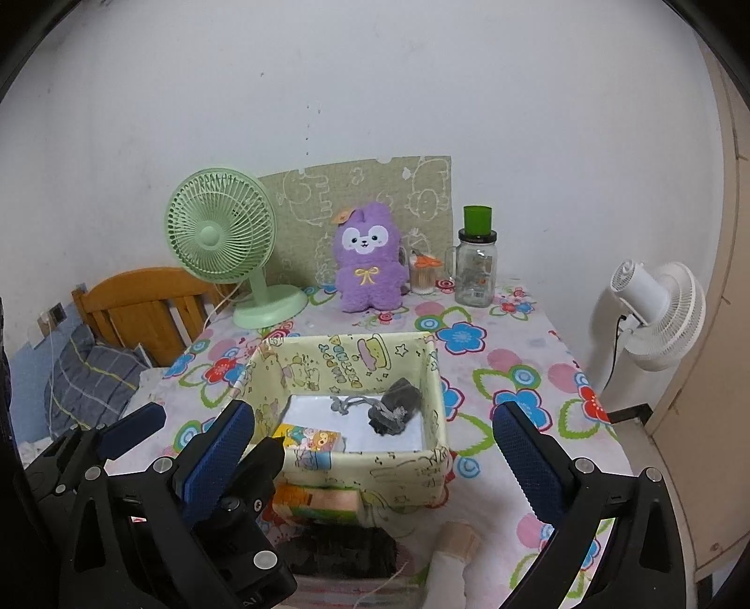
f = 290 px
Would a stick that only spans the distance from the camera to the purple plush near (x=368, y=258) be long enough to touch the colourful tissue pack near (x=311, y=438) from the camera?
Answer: Yes.
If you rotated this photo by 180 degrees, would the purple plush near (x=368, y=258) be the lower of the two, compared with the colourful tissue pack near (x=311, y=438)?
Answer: Yes.
